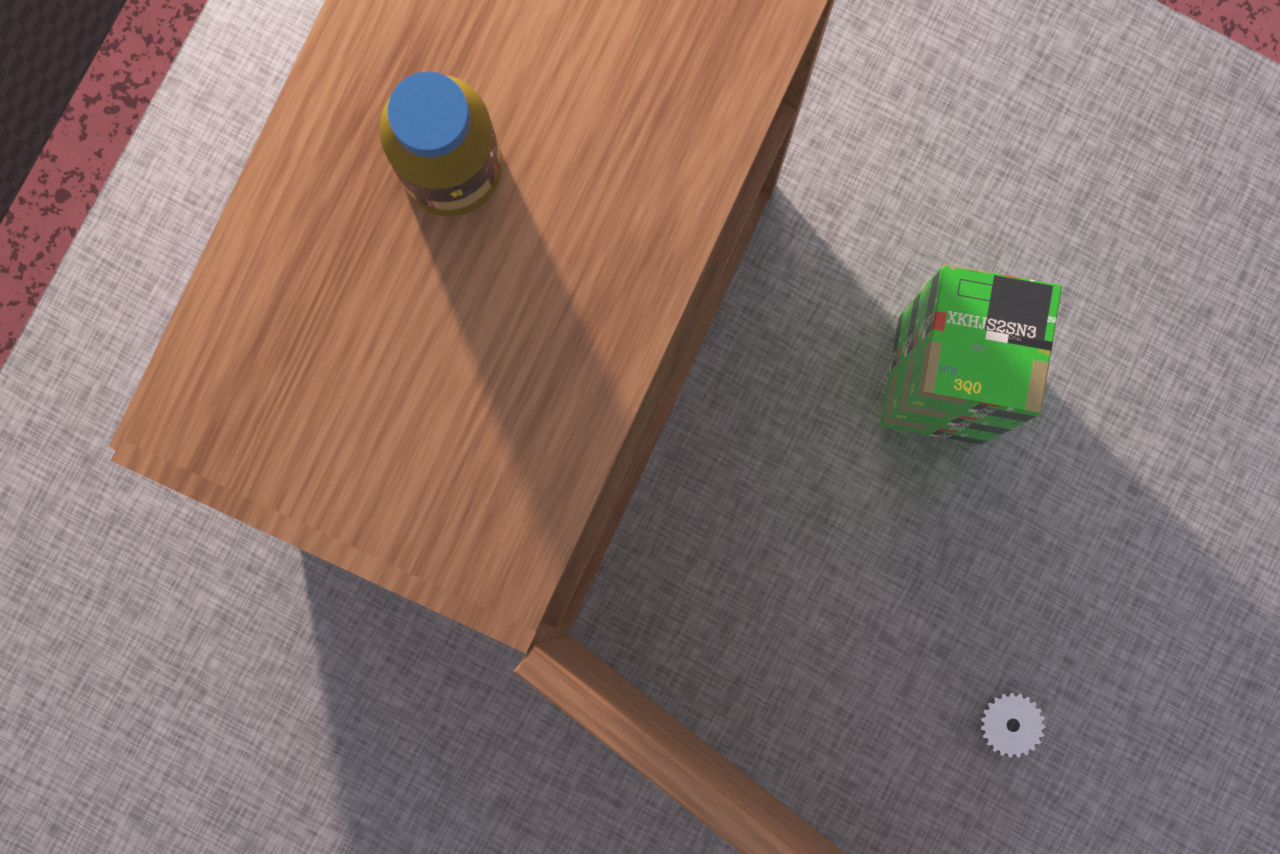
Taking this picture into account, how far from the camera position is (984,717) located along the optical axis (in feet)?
4.306

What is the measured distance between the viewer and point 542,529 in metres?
0.869

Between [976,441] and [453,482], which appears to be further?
[976,441]

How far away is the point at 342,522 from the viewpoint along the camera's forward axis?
869 mm

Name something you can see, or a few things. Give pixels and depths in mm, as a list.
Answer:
- bottle (441, 143): 786 mm
- box (971, 355): 1143 mm

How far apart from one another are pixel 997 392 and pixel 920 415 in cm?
10.8

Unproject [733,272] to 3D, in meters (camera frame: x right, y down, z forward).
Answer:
(0.060, -0.099, 1.341)

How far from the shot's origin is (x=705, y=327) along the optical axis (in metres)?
1.338

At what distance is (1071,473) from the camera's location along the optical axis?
1339 millimetres

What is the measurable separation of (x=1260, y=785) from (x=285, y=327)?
0.748 metres

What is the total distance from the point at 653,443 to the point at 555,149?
0.467 m

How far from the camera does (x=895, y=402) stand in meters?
1.270

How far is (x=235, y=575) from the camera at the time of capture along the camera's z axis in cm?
133.3

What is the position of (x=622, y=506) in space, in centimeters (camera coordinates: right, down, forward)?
(-1.1, 5.0, 132.7)

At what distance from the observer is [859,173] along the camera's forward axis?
4.451 ft

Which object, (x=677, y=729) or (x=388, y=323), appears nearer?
(x=388, y=323)

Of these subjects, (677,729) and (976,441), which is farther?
(976,441)

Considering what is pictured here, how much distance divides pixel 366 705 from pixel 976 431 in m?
0.419
